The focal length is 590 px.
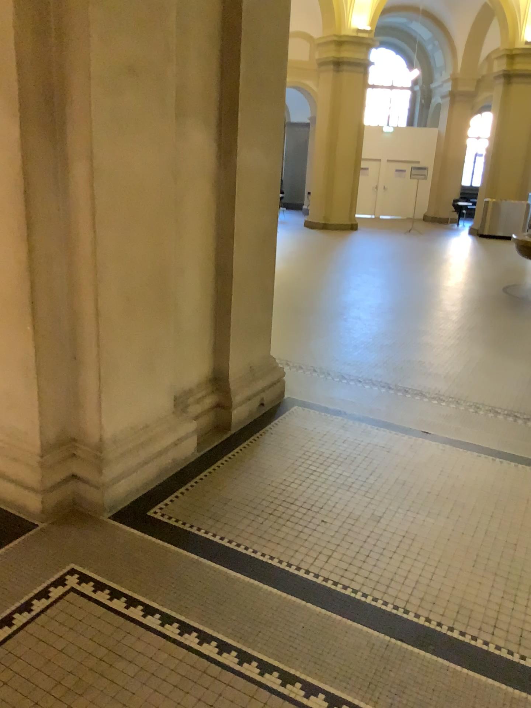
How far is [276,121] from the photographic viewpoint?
3.48m

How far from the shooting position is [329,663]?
1907 millimetres

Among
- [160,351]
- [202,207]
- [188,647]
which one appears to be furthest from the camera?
[202,207]

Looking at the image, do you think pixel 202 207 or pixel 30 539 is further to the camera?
pixel 202 207

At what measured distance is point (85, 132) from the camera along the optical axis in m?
2.29

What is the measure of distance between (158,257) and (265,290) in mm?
1142

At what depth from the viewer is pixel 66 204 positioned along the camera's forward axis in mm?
2447

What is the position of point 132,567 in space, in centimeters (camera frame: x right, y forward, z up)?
(-52, 231, -87)

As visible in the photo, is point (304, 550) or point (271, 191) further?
point (271, 191)

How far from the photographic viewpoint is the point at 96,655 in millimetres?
1899

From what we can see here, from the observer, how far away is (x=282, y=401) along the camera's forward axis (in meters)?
4.03

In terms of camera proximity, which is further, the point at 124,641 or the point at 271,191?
the point at 271,191

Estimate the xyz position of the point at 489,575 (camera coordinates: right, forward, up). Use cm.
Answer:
(91, 238, -93)

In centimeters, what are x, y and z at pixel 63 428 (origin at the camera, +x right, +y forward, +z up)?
(-92, 268, -38)

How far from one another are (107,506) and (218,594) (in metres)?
0.76

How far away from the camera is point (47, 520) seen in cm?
258

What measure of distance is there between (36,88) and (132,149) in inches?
16.9

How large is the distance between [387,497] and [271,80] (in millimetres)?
2397

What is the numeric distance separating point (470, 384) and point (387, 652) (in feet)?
9.52

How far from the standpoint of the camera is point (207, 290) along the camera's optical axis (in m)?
3.36

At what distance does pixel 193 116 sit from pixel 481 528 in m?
2.43

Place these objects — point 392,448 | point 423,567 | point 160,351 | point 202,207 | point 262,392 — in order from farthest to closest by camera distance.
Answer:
1. point 262,392
2. point 392,448
3. point 202,207
4. point 160,351
5. point 423,567

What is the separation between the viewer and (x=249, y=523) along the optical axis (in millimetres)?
2658
